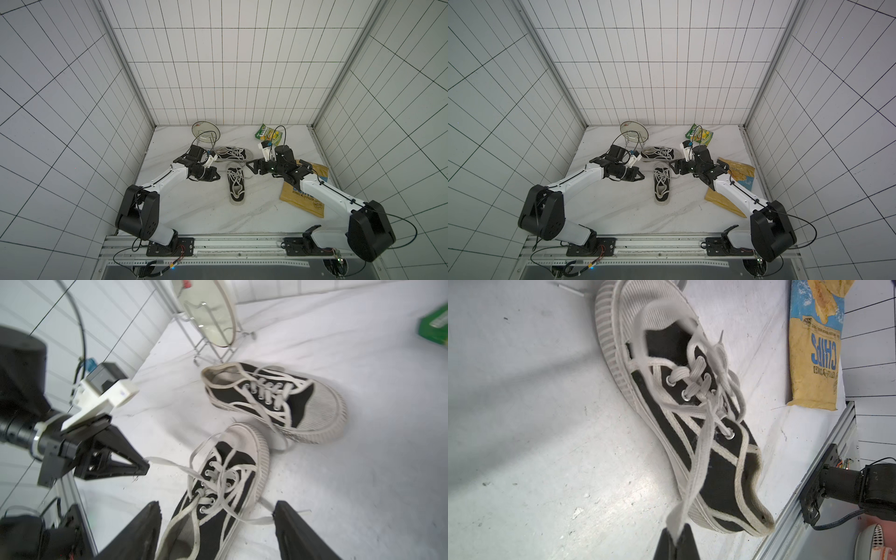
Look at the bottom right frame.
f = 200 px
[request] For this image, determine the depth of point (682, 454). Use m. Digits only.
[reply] 0.159
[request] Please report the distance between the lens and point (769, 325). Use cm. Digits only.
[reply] 31.3
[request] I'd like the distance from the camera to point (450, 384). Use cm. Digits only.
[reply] 11.1
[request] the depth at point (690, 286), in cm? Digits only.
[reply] 21.5
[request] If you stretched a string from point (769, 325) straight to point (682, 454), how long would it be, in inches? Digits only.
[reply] 10.4
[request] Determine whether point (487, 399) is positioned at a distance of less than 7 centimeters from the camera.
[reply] nope
